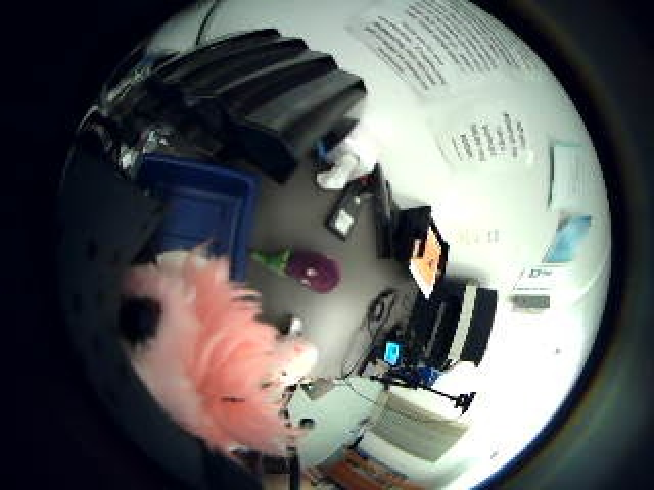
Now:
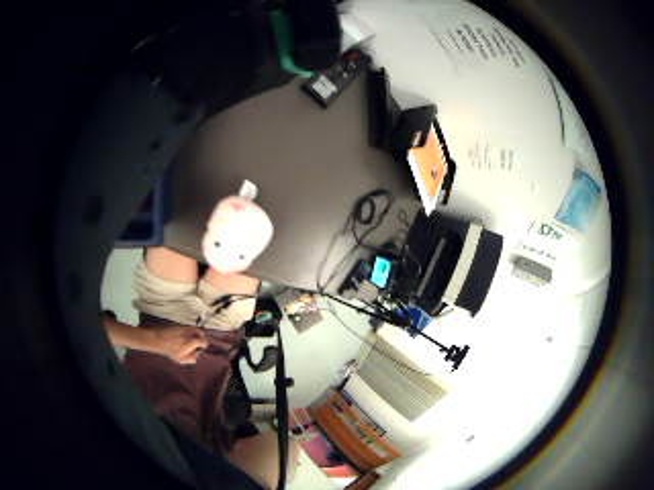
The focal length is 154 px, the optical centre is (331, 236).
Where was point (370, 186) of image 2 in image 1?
[380, 288]
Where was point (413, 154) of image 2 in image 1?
[414, 263]
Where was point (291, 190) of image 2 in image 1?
[321, 312]
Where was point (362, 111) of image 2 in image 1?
[371, 228]
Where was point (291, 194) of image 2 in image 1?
[321, 315]
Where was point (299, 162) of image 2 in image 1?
[326, 290]
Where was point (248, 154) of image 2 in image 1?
[288, 291]
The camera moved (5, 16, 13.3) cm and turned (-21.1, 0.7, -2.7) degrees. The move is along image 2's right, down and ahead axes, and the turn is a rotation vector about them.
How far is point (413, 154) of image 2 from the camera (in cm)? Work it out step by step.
In image 1: (414, 263)
Lens distortion: too large to triangulate
Depth: about 40.7 cm
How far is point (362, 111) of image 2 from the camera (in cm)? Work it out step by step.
In image 1: (371, 228)
Lens distortion: too large to triangulate
Depth: about 38.4 cm
